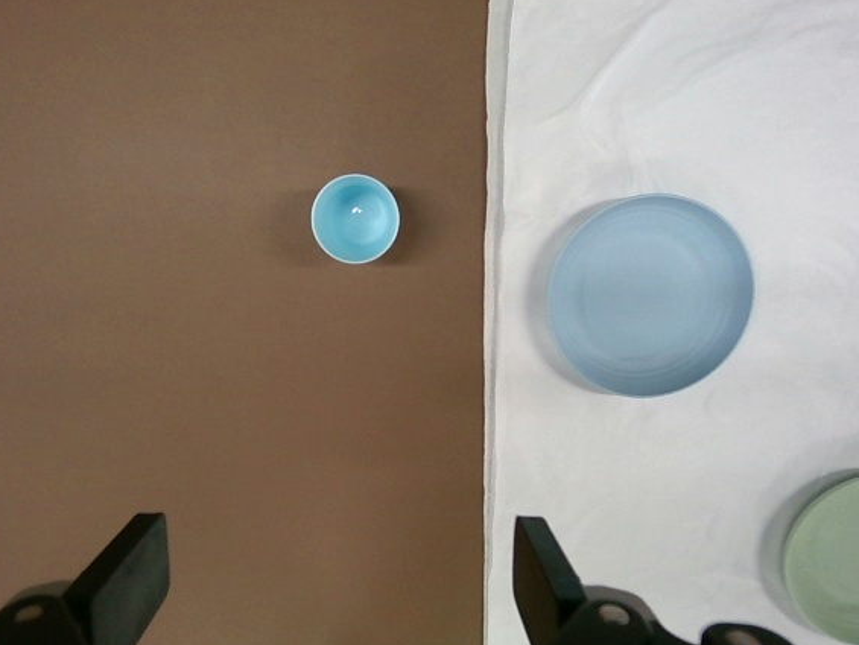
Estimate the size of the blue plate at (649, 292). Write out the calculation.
Real size ≈ 20.5 cm
Opposite edges: (553, 343), (743, 248)
Apparent size = √((743 - 553)² + (343 - 248)²) = 212 px
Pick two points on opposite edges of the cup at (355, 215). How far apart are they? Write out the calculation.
Real size ≈ 8.3 cm
Opposite edges: (355, 174), (355, 263)
Apparent size = 263 - 174 = 89 px
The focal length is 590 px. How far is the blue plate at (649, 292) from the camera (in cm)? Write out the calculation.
Distance = focal length × real size / apparent size = 590 × 20.5 / 212 = 57.1 cm
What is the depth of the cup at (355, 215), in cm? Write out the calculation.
Distance = focal length × real size / apparent size = 590 × 8.3 / 89 = 55.0 cm
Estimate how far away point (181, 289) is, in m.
0.609
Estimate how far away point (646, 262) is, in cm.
57.8
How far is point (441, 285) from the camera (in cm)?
59.7
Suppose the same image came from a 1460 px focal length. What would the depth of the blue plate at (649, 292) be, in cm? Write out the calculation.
Distance = focal length × real size / apparent size = 1460 × 20.5 / 212 = 141.2 cm
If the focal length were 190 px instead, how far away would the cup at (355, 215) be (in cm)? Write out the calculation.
Distance = focal length × real size / apparent size = 190 × 8.3 / 89 = 17.7 cm
